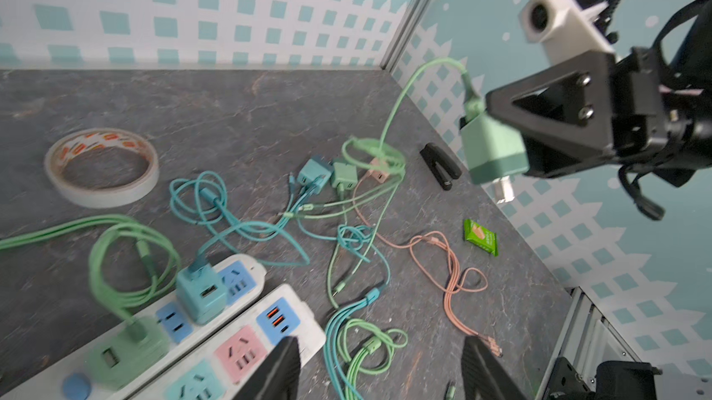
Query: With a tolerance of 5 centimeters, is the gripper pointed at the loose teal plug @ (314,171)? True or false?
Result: False.
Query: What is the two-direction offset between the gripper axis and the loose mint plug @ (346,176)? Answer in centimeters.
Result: Left: 5.0 centimeters, down: 9.6 centimeters.
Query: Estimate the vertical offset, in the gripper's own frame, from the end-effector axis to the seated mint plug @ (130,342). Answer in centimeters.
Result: Down: 9.2 centimeters.
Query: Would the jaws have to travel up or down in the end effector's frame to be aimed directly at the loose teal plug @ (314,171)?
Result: Down.
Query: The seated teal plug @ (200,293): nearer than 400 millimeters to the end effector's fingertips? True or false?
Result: True.
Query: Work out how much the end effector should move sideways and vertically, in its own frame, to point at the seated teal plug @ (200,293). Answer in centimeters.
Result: Left: 14.9 centimeters, down: 9.0 centimeters.
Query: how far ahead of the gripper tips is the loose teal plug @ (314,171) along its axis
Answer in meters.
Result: 0.339 meters.
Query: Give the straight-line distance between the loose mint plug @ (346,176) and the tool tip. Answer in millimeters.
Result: 377 millimeters.
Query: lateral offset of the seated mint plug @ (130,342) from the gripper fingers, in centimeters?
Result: Left: 17.6 centimeters.
